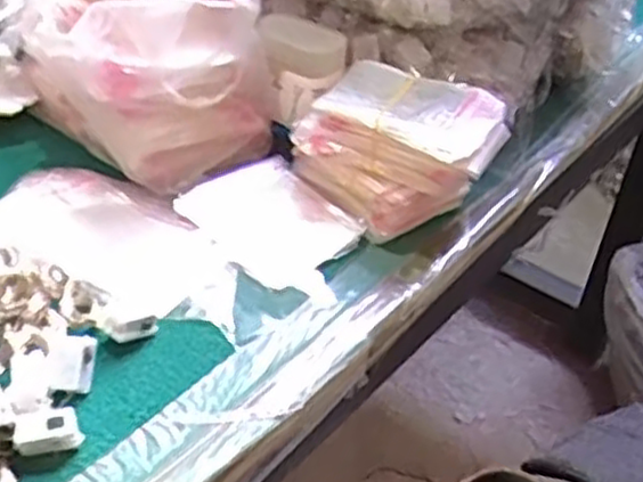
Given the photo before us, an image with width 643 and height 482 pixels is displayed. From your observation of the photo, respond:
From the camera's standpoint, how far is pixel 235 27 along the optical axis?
0.559 meters

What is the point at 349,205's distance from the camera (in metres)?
0.550

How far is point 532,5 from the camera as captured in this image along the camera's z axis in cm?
60.3

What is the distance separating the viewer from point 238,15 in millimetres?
546

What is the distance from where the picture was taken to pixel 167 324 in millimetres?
468

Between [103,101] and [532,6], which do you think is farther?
[532,6]

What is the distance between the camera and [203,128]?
56.6 centimetres

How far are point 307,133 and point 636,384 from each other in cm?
69.6

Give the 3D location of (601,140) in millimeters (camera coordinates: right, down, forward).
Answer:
(243, -87, 721)

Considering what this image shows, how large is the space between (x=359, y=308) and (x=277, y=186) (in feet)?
0.387

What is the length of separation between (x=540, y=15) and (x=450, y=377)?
29.00 inches

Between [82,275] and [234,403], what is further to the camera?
[82,275]

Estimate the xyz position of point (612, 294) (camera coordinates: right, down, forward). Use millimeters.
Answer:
(376, 69, 1067)

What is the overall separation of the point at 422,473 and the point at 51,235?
29.06 inches

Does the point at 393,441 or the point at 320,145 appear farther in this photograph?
the point at 393,441

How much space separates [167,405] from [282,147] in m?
0.223

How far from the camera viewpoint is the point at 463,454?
1.122 meters

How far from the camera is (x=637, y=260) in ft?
3.286

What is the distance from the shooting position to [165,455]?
0.403 meters

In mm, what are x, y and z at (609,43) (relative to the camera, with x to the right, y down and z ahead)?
(261, -179, 753)

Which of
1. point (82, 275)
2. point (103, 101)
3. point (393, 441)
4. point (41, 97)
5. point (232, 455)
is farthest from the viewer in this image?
point (393, 441)

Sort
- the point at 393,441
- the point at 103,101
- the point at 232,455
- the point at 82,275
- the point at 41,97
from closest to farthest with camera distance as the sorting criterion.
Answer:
the point at 232,455, the point at 82,275, the point at 103,101, the point at 41,97, the point at 393,441

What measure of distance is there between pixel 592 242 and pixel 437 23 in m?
1.010
